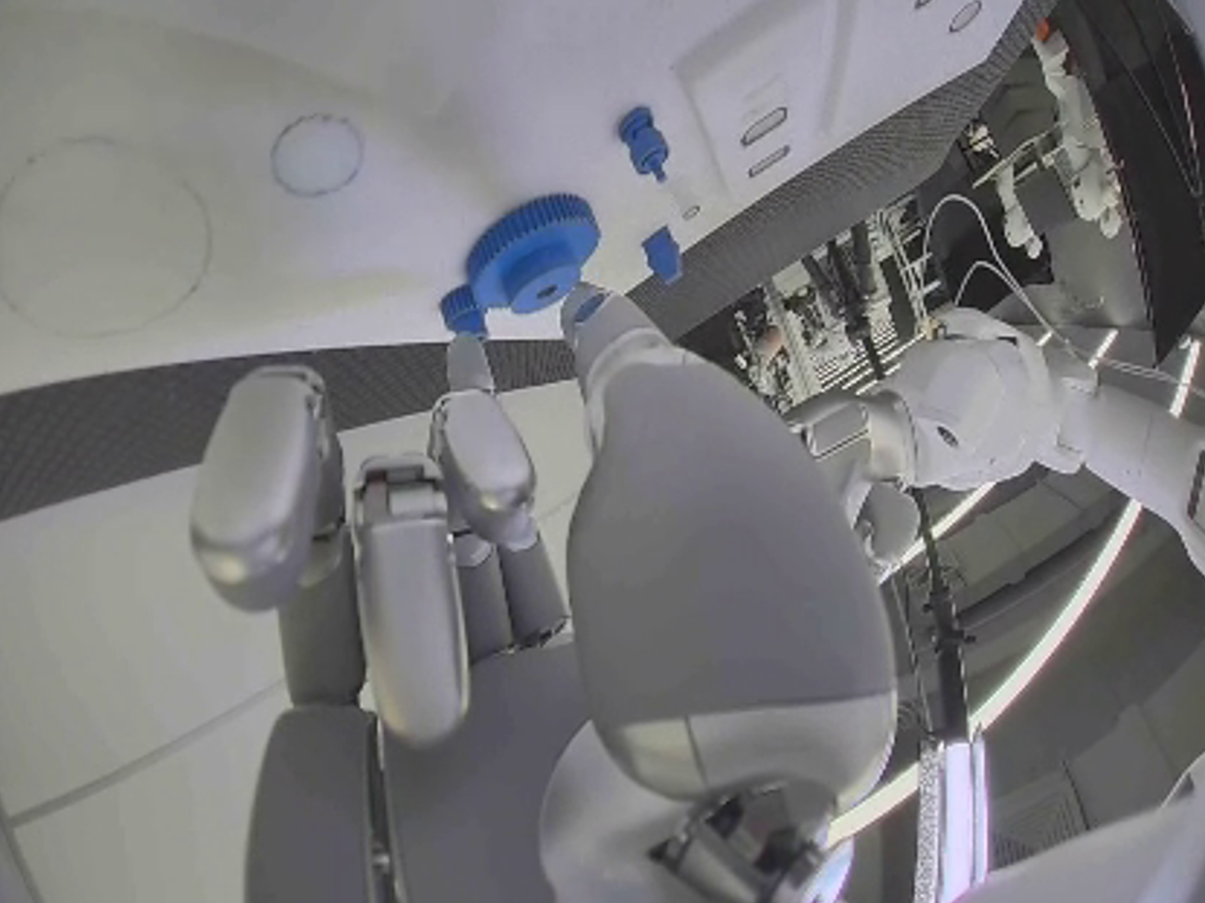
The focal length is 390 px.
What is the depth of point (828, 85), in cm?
13.3
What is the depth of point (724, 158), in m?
0.165
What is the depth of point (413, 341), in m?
0.190
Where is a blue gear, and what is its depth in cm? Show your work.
Pixel: (535, 254)
Opposite edges: (482, 307), (584, 205)
Apparent size = √((584 − 482)² + (307 − 205)²) = 144 px
Physical size ≈ 5.6 cm
Distance from the camera = focal length × physical size ÷ apparent size = 390 × 5.6 ÷ 144 = 15.2 cm
